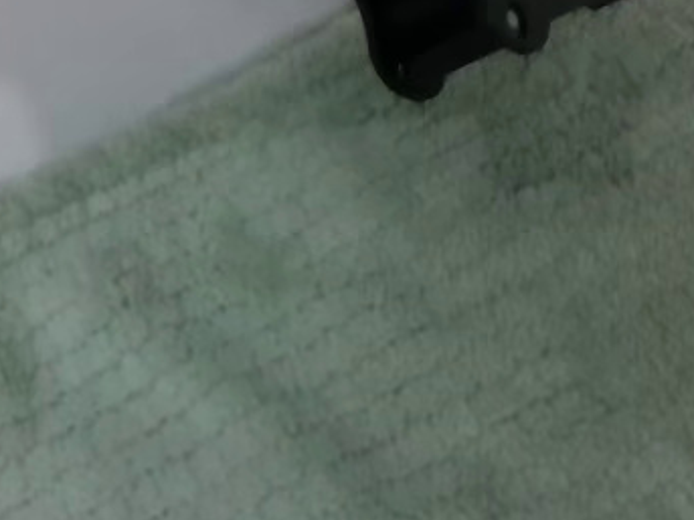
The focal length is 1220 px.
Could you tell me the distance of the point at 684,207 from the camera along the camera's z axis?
0.869 feet

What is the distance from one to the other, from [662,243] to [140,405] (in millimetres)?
114

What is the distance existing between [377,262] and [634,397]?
6.0cm

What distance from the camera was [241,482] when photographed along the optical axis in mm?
249

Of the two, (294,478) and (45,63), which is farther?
(45,63)

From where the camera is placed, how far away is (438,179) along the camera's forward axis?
10.75 inches

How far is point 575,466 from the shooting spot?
245 millimetres

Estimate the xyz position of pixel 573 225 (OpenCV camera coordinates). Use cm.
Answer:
(4.8, -0.7, 26.5)

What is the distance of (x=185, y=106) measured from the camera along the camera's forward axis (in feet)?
0.942

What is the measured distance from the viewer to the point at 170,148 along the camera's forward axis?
282 mm

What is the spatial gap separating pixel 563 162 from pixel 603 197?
0.012 m

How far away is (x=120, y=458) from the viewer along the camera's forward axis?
254 millimetres

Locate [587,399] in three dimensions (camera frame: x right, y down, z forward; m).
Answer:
(0.048, 0.028, 0.251)

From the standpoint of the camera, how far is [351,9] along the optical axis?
0.297 metres

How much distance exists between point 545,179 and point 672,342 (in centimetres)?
4.5

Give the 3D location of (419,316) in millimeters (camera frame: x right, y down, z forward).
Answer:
(15, 12, 261)

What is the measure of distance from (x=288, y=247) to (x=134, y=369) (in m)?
0.043

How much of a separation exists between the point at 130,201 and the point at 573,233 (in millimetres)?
98

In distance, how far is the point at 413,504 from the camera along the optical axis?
0.245m
